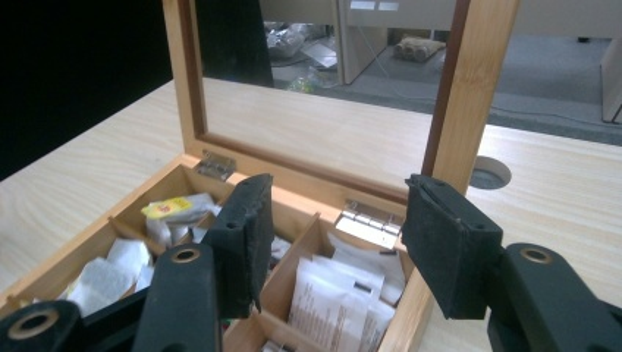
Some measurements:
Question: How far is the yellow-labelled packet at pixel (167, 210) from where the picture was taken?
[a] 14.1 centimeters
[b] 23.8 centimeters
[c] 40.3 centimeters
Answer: [b] 23.8 centimeters

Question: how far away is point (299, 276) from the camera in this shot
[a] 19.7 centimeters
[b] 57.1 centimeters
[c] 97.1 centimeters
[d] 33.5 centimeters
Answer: [a] 19.7 centimeters

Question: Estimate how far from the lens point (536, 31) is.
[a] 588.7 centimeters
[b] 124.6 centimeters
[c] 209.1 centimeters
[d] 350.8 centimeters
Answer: [b] 124.6 centimeters

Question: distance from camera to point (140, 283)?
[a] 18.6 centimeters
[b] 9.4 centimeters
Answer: [a] 18.6 centimeters

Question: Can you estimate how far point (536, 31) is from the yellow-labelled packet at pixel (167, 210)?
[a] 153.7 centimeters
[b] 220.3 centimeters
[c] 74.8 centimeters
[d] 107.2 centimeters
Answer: [a] 153.7 centimeters

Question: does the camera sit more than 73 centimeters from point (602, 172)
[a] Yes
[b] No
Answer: [b] No

